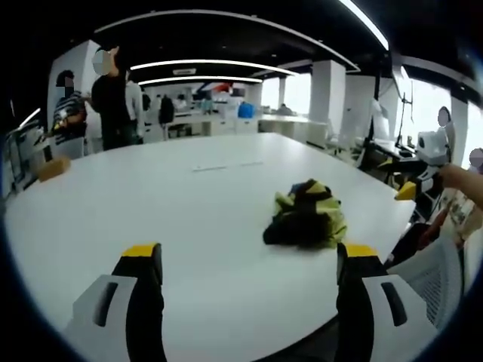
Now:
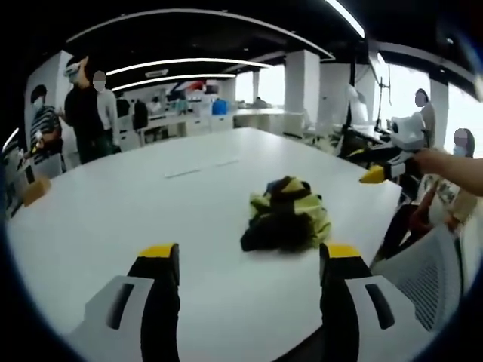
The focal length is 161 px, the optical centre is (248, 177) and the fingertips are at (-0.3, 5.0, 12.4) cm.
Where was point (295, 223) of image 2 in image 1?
[314, 223]
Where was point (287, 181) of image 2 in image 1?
[311, 183]
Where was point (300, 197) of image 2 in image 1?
[322, 199]
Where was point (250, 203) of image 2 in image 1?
[275, 201]
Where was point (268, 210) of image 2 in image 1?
[291, 209]
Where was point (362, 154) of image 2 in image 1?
[391, 166]
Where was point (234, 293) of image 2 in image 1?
[252, 284]
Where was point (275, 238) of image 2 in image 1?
[295, 235]
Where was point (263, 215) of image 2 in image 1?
[286, 213]
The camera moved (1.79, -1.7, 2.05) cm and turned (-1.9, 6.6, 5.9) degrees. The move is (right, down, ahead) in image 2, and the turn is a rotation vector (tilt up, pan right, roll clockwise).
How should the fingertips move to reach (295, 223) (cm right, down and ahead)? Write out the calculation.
Same point in image 1: (314, 223)
Lens distortion: small
Corrected for the turn = (314, 223) rotated by (1.9, -6.6, -5.9) degrees = (297, 210)
Disparity in y = 210 - 223 = -13 px
Pixels from centre = 210 - 177 = 33 px
Depth = (focal length * move down - pixels from centre * move ahead) / disparity = (161 * (-1.7) - 33 * 2.05) / (-13) = (-273.7 - 67.65) / (-13) = -341.35 / (-13) = 26.3 cm
Right of the camera ≈ 8.2 cm
Down from the camera ≈ 8.1 cm
From the fingertips = (right, down, depth) - fingertips = (8.2, 8.1, 26.3) - (-0.3, 5.0, 12.4) = (8.5, 3.1, 13.9) cm
Between the fingers? no
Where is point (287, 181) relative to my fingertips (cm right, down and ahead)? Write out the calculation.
Same point in image 1: (311, 183)
Lens distortion: small
Corrected for the turn = (311, 183) rotated by (1.9, -6.6, -5.9) degrees = (290, 172)
Disparity in y = 172 - 181 = -9 px, too small to triangulate
Depth by eye ≈ 31.9 cm
Right of the camera ≈ 8.1 cm
Down from the camera ≈ 0.8 cm
From the fingertips = (right, down, depth) - fingertips = (8.1, 0.8, 31.9) - (-0.3, 5.0, 12.4) = (8.4, -4.2, 19.5) cm
Between the fingers? no
